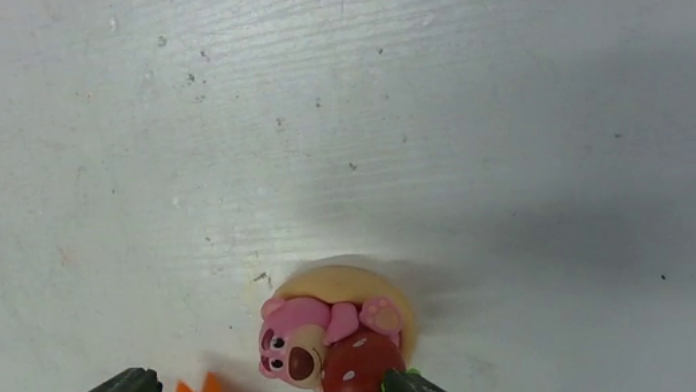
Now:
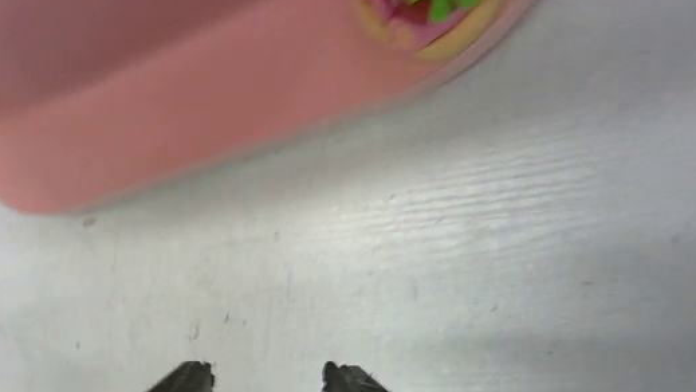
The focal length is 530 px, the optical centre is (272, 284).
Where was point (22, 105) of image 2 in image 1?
out of view
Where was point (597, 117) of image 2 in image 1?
out of view
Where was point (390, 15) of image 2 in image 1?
out of view
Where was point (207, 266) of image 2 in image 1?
out of view
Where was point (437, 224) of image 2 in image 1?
out of view
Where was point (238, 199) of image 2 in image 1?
out of view
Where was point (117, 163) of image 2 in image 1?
out of view
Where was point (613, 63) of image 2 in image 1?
out of view
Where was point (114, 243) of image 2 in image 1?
out of view
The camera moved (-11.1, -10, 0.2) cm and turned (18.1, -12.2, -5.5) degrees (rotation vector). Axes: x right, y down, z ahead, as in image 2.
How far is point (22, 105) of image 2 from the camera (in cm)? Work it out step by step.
Same point in image 1: out of view, so can't triangulate
Depth ≈ 34.2 cm
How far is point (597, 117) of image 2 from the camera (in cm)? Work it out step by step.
Same point in image 1: out of view, so can't triangulate
Depth ≈ 20.7 cm
